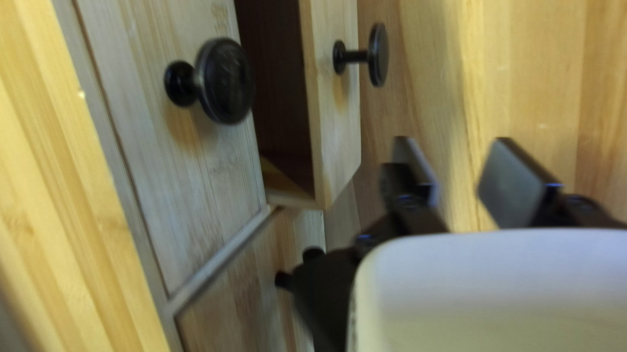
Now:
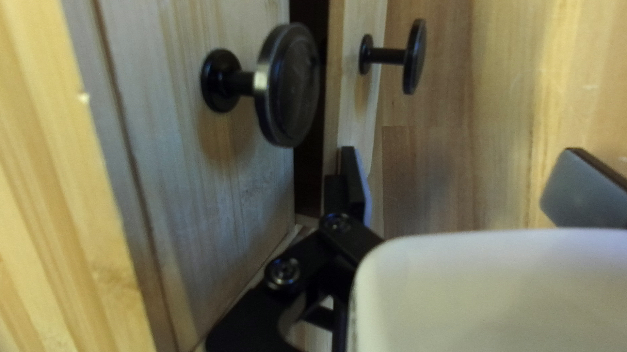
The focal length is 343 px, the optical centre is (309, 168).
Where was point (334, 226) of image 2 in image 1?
on the gripper
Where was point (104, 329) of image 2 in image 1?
[109, 272]
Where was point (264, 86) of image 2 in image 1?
[200, 81]
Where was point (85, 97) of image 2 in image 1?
[82, 93]
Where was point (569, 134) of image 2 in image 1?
[494, 109]
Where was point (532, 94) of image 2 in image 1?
[458, 78]
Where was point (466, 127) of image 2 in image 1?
[411, 113]
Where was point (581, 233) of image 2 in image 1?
on the gripper
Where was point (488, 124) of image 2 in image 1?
[428, 109]
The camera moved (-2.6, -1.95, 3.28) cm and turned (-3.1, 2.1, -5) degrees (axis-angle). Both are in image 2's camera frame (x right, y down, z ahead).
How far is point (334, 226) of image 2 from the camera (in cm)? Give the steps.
In image 1: it moves with the camera, so can't triangulate
Depth by eye: about 10.1 cm
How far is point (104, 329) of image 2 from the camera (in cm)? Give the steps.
In image 1: (109, 272)
Lens distortion: small
Corrected for the turn = (109, 272) rotated by (3.1, -2.1, 5) degrees = (87, 236)
Shift in y = 236 - 329 = -93 px
Pixels from centre = 236 - 168 = 68 px
Depth = (focal length * move down - pixels from centre * move ahead) / shift = (343 * (-1.95) - 68 * 3.28) / (-93) = (-668.85 - 223.04) / (-93) = -891.89 / (-93) = 9.6 cm
